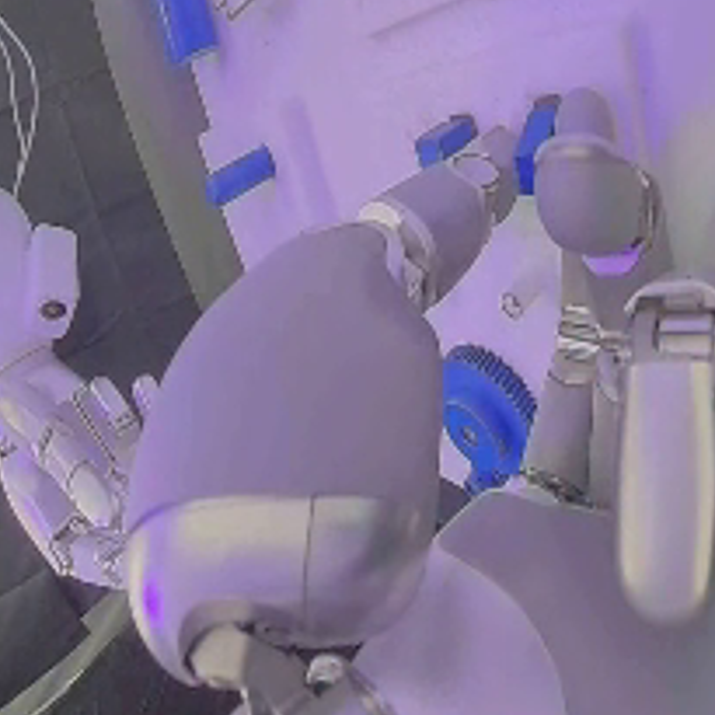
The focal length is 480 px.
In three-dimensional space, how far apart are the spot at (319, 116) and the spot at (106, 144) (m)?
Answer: 1.138
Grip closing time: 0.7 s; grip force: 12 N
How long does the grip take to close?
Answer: The grip takes 0.7 s to close.
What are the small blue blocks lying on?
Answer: They are lying on a pale, purple-tinted surface.
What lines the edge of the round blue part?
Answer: Small, evenly spaced teeth
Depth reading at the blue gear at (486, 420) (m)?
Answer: 0.212
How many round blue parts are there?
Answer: There is one round blue part.
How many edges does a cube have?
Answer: Twelve edges
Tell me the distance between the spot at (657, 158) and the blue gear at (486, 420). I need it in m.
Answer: 0.126
